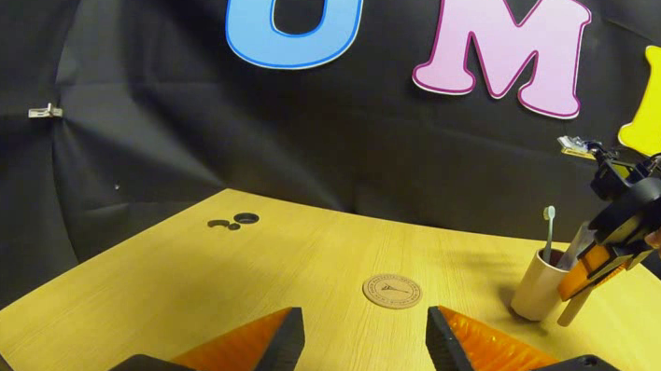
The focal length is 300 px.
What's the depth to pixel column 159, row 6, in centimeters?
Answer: Approx. 49.2 cm
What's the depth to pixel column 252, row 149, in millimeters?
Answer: Approx. 649 mm
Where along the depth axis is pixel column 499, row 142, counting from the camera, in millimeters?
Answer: Approx. 518 mm
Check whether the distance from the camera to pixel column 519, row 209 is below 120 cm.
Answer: Yes
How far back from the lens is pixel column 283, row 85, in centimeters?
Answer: Approx. 55.7 cm
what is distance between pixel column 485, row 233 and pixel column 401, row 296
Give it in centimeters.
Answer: Approx. 35.5 cm
